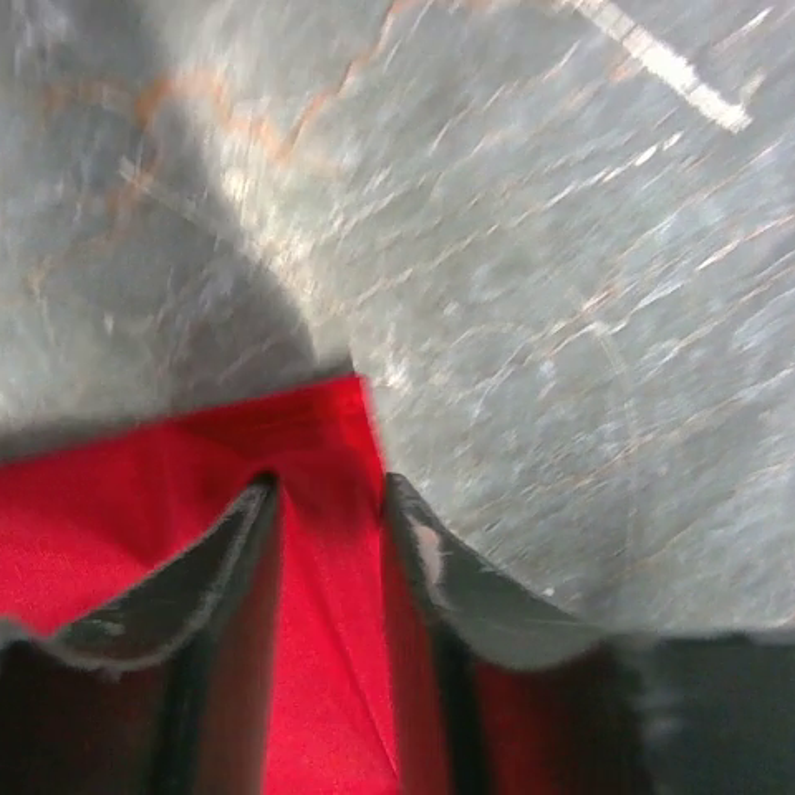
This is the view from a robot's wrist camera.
The arm's lateral step to align the jaws with the red cloth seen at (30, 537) is 6.5 cm to the left.
The red cloth appears at a camera distance of 15.6 cm.
